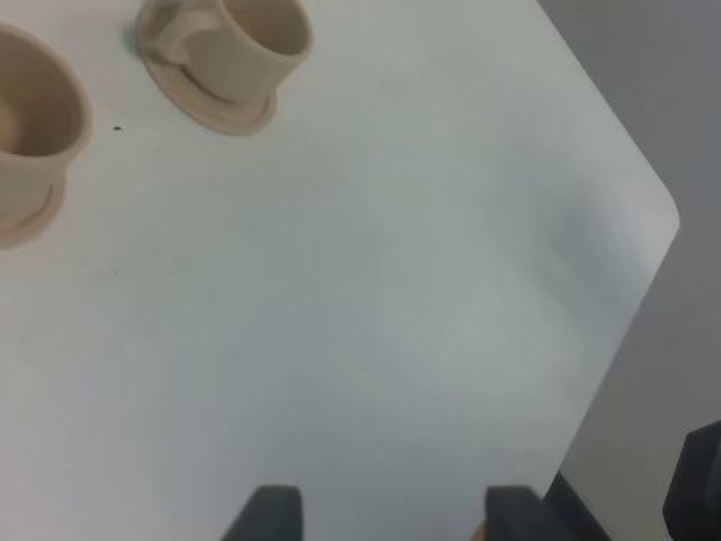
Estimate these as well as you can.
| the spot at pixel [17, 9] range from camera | 35 centimeters |
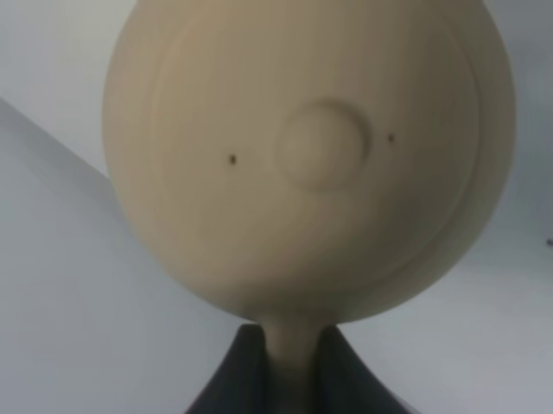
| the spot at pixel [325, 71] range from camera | 9 centimeters |
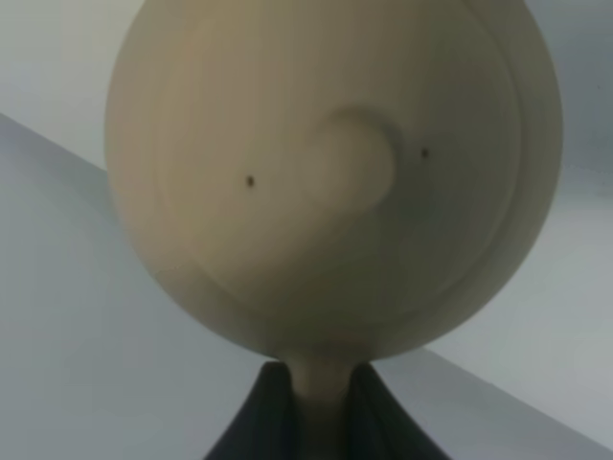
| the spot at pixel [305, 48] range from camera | 9 centimeters |
